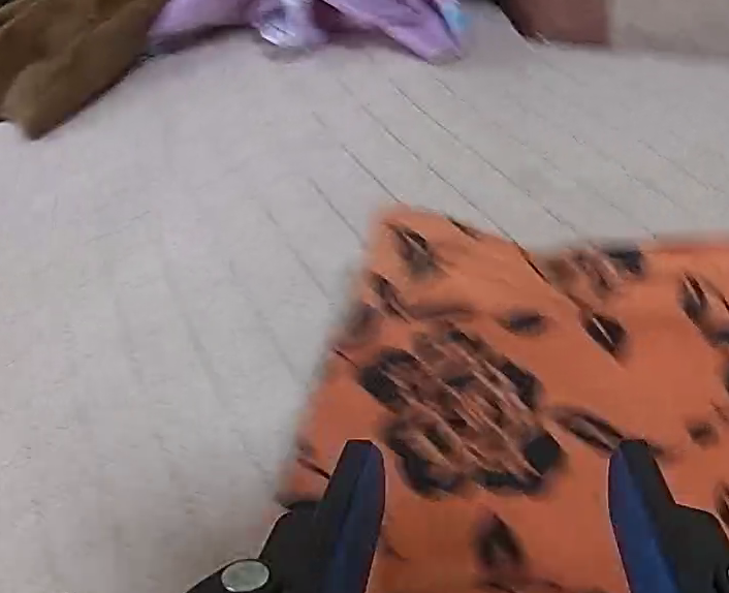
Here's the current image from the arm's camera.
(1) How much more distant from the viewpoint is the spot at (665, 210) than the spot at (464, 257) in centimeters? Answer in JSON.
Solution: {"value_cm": 5.8}
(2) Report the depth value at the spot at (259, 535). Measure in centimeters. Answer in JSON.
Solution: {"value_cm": 22.9}
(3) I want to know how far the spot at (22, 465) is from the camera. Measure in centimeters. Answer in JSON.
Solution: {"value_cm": 26.7}
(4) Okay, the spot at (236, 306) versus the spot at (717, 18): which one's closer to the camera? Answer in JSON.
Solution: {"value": "spot at (236, 306)"}
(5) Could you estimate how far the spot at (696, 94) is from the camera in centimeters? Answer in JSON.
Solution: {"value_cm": 44.0}
